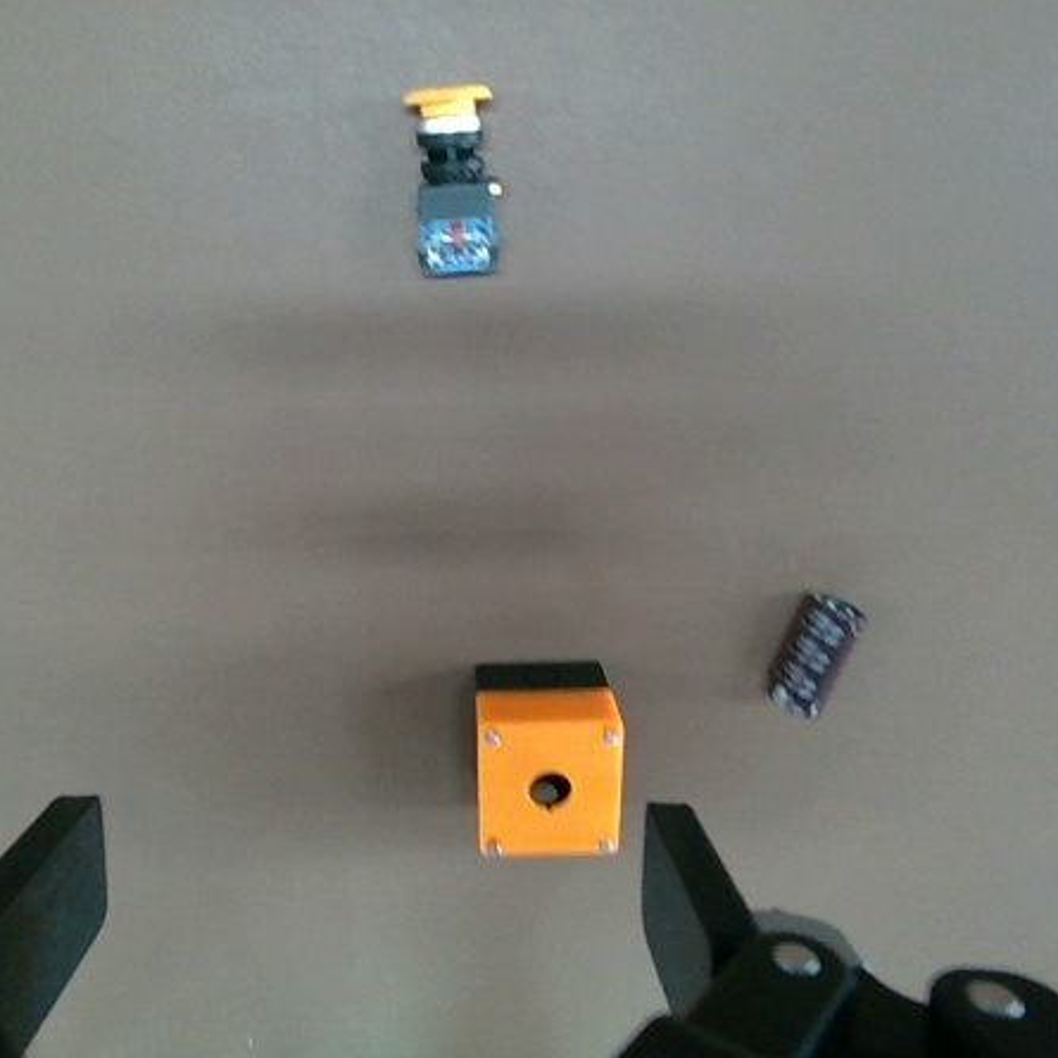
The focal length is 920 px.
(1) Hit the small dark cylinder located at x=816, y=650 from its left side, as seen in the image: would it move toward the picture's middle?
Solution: no
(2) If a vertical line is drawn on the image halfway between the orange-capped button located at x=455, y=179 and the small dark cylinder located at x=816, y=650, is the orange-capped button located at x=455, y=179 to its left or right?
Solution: left
